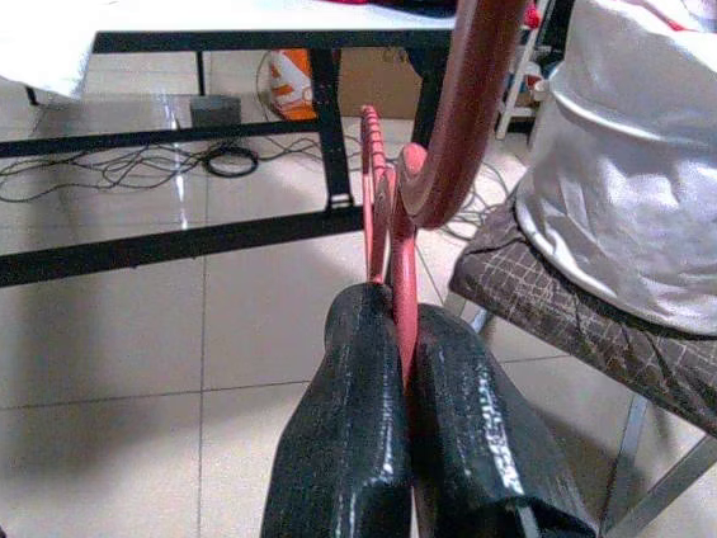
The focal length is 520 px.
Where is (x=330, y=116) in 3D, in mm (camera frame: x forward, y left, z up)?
(683, 37, 202)

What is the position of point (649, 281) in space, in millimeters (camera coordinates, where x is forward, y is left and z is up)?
(603, -343, -14)

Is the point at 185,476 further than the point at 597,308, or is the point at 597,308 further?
the point at 185,476

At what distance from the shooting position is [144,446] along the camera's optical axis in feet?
2.964

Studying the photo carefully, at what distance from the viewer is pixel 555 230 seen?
0.692 m

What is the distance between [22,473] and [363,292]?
1.002 meters

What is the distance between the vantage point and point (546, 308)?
2.254ft

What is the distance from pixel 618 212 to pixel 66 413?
966 millimetres

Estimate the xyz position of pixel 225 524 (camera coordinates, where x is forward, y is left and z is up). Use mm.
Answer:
(817, 214, -412)

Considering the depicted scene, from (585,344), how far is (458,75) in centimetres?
69.3

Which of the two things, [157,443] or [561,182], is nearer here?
[561,182]

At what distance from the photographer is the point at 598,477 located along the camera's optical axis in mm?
945

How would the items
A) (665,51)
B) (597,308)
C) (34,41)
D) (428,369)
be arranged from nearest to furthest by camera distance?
(428,369) < (34,41) < (665,51) < (597,308)

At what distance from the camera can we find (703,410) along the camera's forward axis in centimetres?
62.5

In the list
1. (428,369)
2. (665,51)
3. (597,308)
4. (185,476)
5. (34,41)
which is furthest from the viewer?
(185,476)

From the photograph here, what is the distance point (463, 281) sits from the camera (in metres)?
0.744

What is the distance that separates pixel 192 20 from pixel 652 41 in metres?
0.446

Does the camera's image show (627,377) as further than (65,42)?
Yes

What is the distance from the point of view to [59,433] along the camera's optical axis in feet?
2.970

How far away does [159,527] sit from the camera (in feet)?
2.630

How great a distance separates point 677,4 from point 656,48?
0.673ft

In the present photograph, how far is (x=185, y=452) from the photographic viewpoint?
0.901 meters

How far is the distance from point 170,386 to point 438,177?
3.416ft
